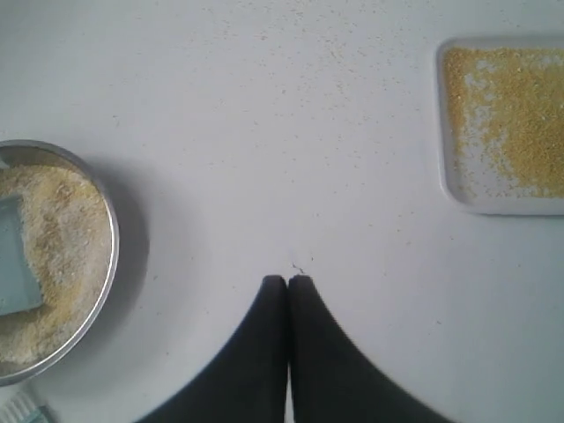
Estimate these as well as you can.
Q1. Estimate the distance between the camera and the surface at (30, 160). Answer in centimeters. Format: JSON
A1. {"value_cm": 46.3}

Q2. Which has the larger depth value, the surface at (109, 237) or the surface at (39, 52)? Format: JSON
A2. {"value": "surface at (39, 52)"}

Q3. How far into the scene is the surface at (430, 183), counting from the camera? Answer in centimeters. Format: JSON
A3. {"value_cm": 43.4}

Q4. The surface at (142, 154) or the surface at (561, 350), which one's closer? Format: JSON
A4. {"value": "surface at (561, 350)"}

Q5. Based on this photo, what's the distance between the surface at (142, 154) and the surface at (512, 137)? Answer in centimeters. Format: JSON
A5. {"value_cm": 38.3}

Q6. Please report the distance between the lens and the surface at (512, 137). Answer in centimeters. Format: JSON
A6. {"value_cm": 43.5}

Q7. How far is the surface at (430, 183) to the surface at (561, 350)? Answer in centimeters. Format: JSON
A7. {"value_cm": 18.1}

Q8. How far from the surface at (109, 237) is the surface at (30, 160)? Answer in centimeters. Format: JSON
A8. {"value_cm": 13.0}

